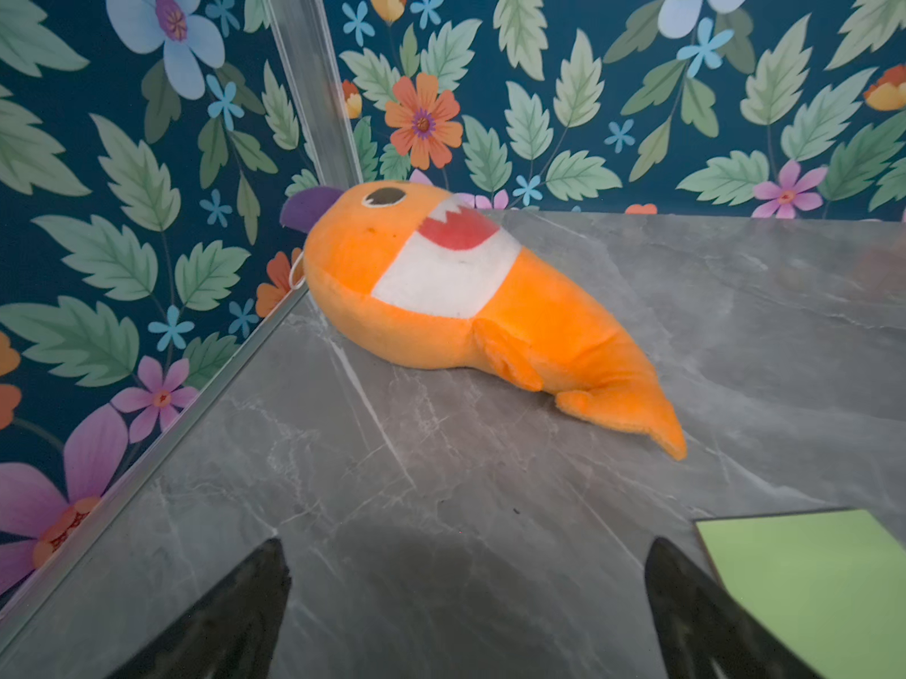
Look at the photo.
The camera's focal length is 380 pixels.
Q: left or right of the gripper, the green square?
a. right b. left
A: a
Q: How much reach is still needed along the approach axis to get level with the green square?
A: 29 millimetres
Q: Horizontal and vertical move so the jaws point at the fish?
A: right 2 millimetres and up 15 millimetres
